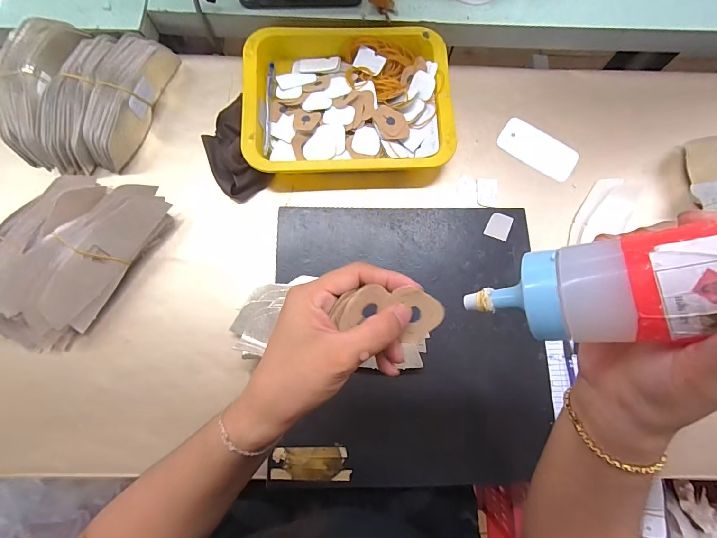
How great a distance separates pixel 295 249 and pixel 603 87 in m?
0.50

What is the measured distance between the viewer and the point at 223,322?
0.42m

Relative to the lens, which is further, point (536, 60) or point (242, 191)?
point (536, 60)

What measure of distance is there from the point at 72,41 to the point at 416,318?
541mm

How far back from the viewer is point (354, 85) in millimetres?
464

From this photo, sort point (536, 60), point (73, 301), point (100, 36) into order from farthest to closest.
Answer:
1. point (536, 60)
2. point (100, 36)
3. point (73, 301)

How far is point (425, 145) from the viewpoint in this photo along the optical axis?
455 mm

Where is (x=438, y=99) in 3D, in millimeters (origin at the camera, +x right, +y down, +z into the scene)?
(99, -211, 450)

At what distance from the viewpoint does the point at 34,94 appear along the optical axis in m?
0.42

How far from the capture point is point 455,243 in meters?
0.43

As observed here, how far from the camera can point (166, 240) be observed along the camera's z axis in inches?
17.37

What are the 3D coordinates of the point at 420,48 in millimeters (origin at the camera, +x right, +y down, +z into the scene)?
(82, -289, 474)

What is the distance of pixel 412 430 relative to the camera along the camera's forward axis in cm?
38.9

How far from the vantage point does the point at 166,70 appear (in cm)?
47.1

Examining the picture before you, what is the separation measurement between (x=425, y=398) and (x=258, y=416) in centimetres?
23.1

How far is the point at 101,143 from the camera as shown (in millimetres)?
420

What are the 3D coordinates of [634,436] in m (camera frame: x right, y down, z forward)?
(0.149, 0.091, 0.195)

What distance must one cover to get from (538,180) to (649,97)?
227 mm

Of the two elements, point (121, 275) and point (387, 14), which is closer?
point (121, 275)

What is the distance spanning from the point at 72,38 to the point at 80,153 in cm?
15.0

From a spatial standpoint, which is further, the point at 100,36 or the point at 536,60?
the point at 536,60

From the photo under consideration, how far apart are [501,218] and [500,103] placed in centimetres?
17.5

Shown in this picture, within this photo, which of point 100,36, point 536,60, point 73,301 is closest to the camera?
point 73,301
